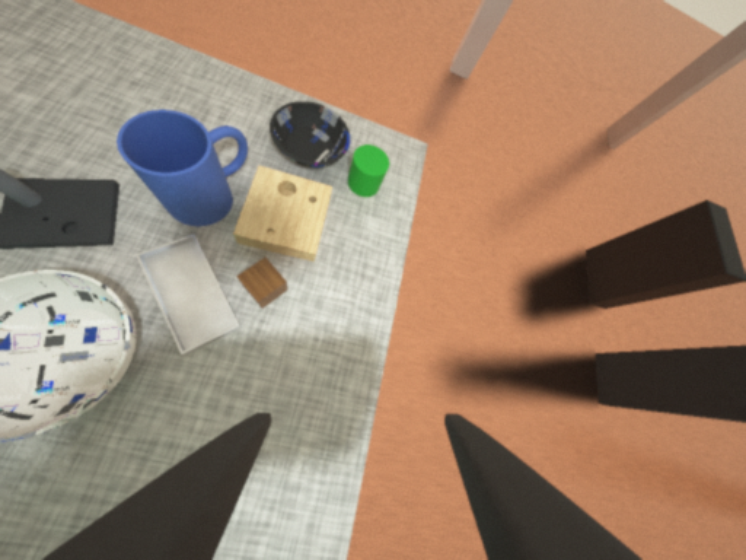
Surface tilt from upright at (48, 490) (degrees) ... 90 degrees
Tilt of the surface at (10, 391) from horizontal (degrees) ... 42 degrees
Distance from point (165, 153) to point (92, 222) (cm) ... 10 cm
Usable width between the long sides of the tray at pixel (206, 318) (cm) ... 5 cm
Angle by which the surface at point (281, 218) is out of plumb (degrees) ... 90 degrees
